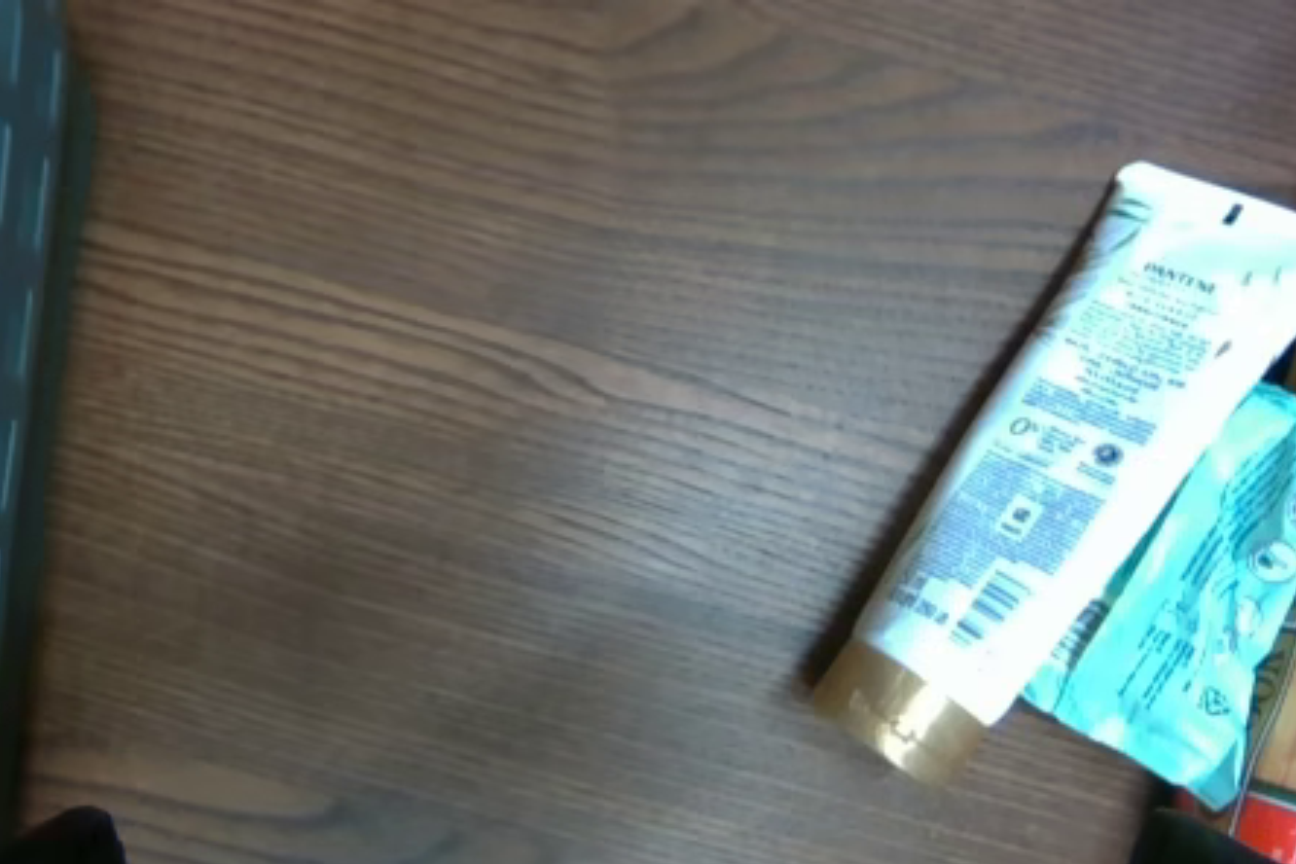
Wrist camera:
[request] Is a gripper opening of 40 mm wide enough to fit around the tube at (x=1209, y=272)?
A) No B) Yes
[reply] A
[request] If the robot picked up the tube at (x=1209, y=272), which horizontal direction would it need to carry it to reach the small barcode at (x=996, y=599)?
A) left B) right
[reply] A
[request] To reach the tube at (x=1209, y=272), which vertical direction in the picture must the small barcode at (x=996, y=599) travel?
A) down B) up
[reply] B
